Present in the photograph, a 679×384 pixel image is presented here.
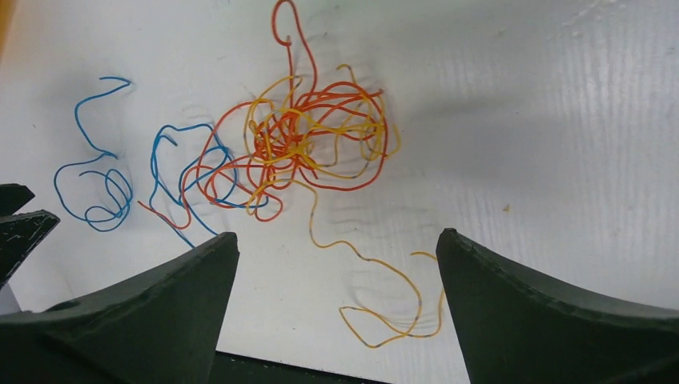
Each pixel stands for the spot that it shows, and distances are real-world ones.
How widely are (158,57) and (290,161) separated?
14.2 cm

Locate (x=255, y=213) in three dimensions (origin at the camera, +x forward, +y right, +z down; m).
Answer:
(0.279, -0.068, 0.015)

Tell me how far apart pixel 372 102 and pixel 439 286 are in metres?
0.126

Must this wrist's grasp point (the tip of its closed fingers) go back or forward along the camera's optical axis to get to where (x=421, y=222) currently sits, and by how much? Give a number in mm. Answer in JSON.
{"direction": "forward", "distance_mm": 70}

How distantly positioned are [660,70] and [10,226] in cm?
37.0

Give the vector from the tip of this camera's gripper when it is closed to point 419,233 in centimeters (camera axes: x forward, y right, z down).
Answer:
(7.3, 5.2, 0.7)

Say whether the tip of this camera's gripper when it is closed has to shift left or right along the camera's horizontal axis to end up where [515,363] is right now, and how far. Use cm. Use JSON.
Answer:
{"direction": "right", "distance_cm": 4.4}

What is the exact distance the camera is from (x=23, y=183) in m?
0.446

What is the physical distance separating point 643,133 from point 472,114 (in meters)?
0.076

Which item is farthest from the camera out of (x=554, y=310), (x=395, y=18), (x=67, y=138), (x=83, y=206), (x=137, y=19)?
(x=83, y=206)

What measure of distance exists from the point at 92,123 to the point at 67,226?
17.0cm

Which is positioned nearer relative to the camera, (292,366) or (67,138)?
(292,366)

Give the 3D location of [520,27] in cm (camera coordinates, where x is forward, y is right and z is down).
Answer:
(16.7, 8.7, -8.2)

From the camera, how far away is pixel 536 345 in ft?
0.246

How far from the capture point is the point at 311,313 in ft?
0.939

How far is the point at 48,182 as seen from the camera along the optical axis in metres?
0.417

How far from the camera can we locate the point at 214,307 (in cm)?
12.1

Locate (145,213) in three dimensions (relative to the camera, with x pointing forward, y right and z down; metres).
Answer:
(0.347, -0.197, 0.018)

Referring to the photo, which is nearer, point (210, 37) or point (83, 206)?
point (210, 37)

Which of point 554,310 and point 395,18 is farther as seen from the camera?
point 395,18

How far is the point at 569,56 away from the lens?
16.2cm

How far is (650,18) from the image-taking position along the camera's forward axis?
0.479ft

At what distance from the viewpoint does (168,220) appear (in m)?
0.333

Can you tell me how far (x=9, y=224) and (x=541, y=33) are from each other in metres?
0.331

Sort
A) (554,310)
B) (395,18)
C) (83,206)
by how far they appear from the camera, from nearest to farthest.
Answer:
(554,310)
(395,18)
(83,206)

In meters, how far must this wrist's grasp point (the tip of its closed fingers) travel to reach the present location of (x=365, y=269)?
0.108

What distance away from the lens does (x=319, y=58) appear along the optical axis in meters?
0.217
